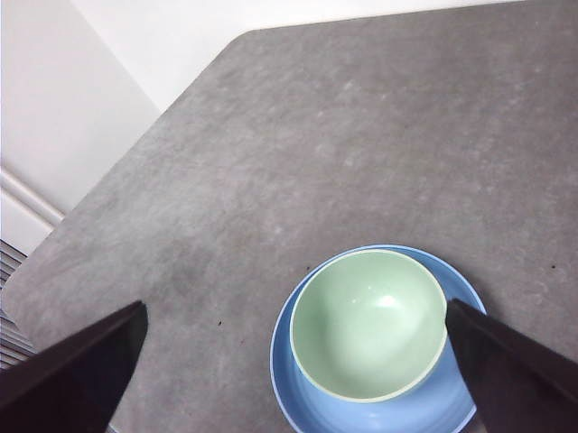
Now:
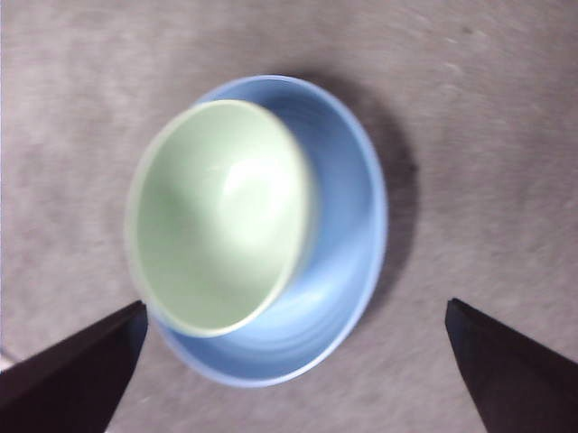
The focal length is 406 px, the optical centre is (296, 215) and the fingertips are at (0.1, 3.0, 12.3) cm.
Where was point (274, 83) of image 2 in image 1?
[416, 253]
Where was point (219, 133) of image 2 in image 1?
[372, 271]
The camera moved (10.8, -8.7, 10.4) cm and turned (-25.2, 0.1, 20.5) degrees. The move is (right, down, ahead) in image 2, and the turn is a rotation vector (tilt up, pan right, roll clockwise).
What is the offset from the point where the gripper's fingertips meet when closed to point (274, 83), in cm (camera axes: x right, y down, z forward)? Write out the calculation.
In image 1: (416, 253)
Lens distortion: small
Without the rotation = (416, 253) rotated by (25.2, -0.1, -20.5) degrees = (397, 22)
Shift in x = 397 - 274 = 123 px
Pixels from centre = 397 - 296 = 101 px
Depth = (focal length * move right - pixels from centre * move ahead) / shift = (406 * 10.8 - 101 * 10.4) / 123 = (4384.8 - 1050.4) / 123 = 3334.4 / 123 = 27.1 cm
Right of the camera = (x - centre x) * depth / focal length = (274 - 296) * 27.1 / 406 = -1.5 cm
Down from the camera = (y - centre y) * depth / focal length = (83 - 215) * 27.1 / 406 = -8.8 cm
From the fingertips = (right, down, depth) - fingertips = (-1.5, -8.8, 27.1) - (0.1, 3.0, 12.3) = (-1.6, -11.8, 14.8) cm
Between the fingers? no
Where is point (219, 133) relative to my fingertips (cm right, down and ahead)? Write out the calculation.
In image 1: (372, 271)
Lens distortion: small
Without the rotation = (372, 271) rotated by (25.2, -0.1, -20.5) degrees = (358, 60)
Shift in x = 358 - 219 = 139 px
Pixels from centre = 358 - 296 = 62 px
Depth = (focal length * move right - pixels from centre * move ahead) / shift = (406 * 10.8 - 62 * 10.4) / 139 = (4384.8 - 644.8) / 139 = 3740 / 139 = 26.9 cm
Right of the camera = (x - centre x) * depth / focal length = (219 - 296) * 26.9 / 406 = -5.1 cm
Down from the camera = (y - centre y) * depth / focal length = (133 - 215) * 26.9 / 406 = -5.4 cm
From the fingertips = (right, down, depth) - fingertips = (-5.1, -5.4, 26.9) - (0.1, 3.0, 12.3) = (-5.2, -8.4, 14.6) cm
Between the fingers? no
